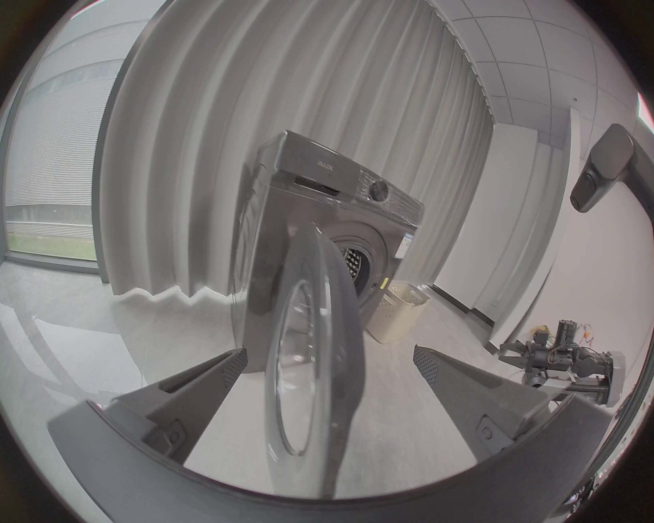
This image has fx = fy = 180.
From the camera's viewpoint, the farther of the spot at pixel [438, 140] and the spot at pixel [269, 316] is the spot at pixel [438, 140].
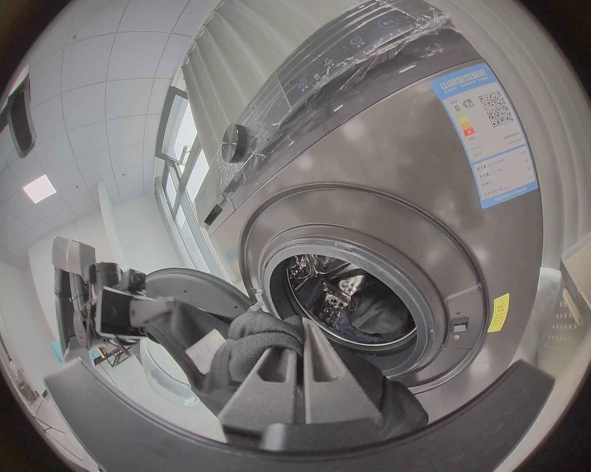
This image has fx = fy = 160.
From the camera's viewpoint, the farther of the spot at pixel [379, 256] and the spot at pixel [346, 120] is the spot at pixel [379, 256].
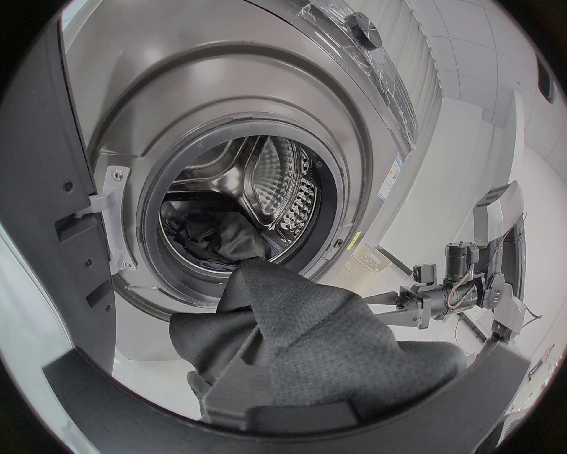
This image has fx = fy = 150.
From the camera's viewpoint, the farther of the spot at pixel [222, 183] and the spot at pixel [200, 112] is the spot at pixel [222, 183].
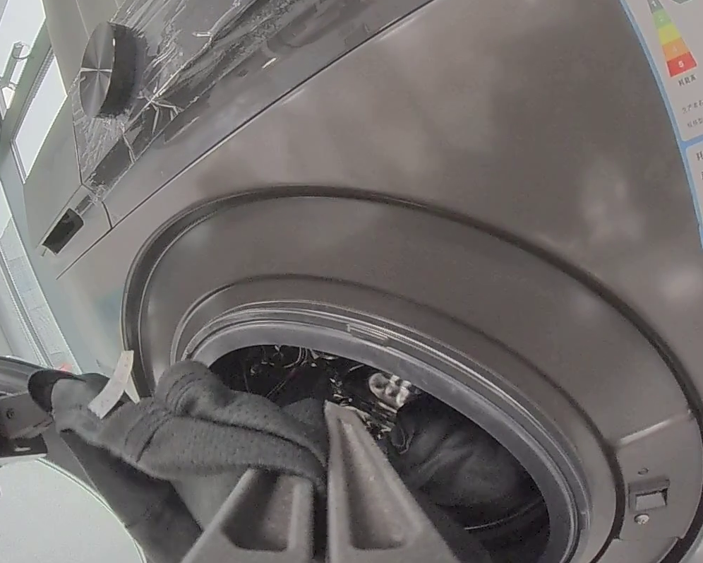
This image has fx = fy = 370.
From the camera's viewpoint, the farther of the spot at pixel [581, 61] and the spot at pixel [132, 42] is the spot at pixel [132, 42].
